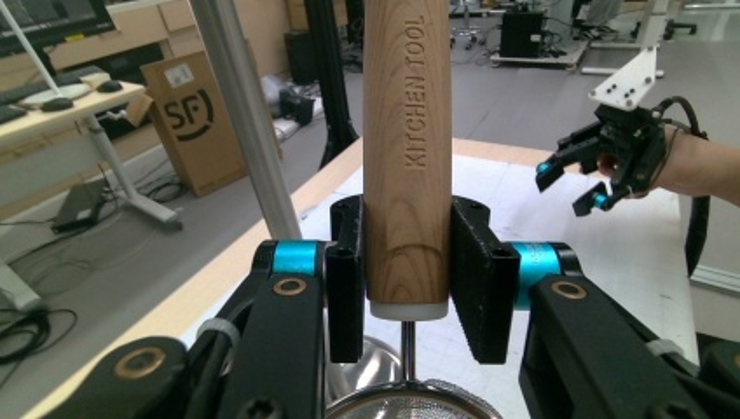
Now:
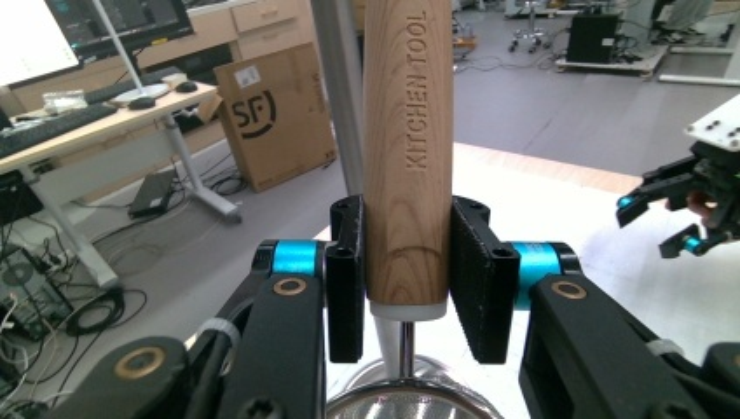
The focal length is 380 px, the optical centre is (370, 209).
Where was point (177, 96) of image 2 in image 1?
[99, 97]
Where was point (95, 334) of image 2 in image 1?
[14, 363]
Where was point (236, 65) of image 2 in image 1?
[165, 63]
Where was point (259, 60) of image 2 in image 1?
[191, 58]
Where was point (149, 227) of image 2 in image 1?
[77, 242]
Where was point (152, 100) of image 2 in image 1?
[69, 101]
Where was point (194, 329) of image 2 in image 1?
hidden
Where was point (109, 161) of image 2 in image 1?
[22, 171]
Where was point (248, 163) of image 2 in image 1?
[186, 166]
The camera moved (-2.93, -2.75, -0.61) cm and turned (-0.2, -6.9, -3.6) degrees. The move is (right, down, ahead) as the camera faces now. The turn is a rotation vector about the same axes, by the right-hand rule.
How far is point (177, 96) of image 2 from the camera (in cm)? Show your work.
In image 1: (99, 97)
Lens distortion: small
With the camera's turn undone = (99, 97) rotated by (0.2, 6.9, 3.6) degrees = (169, 89)
Disparity in x = 169 - 177 = -8 px, too small to triangulate
Estimated depth ≈ 143.3 cm
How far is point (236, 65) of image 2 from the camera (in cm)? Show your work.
In image 1: (165, 63)
Lens distortion: small
With the camera's turn undone = (165, 63) rotated by (0.2, 6.9, 3.6) degrees = (229, 59)
Disparity in x = 229 - 236 = -7 px, too small to triangulate
Estimated depth ≈ 167.2 cm
